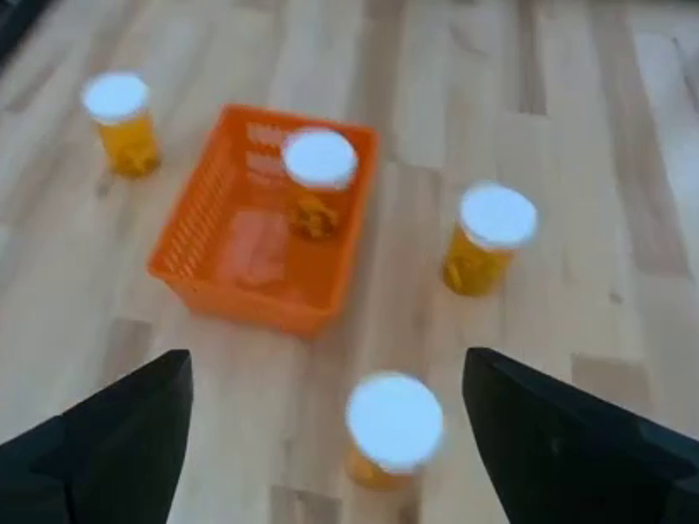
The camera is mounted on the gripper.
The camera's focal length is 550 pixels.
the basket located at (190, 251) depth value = 351 mm.
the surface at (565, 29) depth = 577 mm.
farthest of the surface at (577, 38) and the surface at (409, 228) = The surface at (577, 38).
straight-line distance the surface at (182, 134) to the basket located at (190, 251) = 141 mm.
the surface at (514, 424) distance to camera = 89 mm.
